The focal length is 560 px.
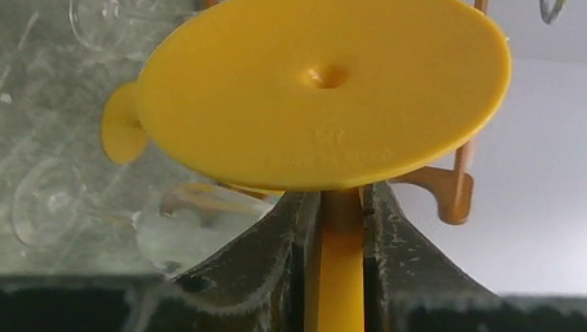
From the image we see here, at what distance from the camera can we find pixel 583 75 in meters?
0.94

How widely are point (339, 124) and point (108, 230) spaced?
0.47m

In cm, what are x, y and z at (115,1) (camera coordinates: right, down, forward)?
(-14.5, -13.6, 47.1)

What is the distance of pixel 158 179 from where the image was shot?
0.59 metres

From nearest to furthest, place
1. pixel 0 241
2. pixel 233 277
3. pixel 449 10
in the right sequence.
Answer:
1. pixel 233 277
2. pixel 449 10
3. pixel 0 241

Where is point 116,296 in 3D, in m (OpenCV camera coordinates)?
(-0.011, 0.008, 0.037)

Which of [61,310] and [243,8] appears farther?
[243,8]

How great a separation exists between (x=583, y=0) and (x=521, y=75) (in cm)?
20.7

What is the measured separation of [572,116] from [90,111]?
79.4cm

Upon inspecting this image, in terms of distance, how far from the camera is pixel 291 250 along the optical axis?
0.305 ft

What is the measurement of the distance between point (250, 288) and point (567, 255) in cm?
90.1

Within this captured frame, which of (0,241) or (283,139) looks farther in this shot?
(0,241)

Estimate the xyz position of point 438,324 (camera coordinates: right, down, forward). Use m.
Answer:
(0.009, 0.009, 0.033)

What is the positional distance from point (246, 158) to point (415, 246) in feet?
0.10

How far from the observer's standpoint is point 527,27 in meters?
0.89

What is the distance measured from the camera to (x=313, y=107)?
0.10 meters

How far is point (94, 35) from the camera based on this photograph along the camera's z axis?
1.506 ft

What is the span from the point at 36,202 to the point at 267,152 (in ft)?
1.30

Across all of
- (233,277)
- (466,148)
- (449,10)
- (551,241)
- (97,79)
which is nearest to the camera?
(233,277)

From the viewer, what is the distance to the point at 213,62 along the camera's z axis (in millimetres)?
112

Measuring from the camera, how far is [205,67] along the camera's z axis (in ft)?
0.36

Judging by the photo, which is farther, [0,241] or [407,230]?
[0,241]

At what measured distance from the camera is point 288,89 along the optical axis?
0.10 meters
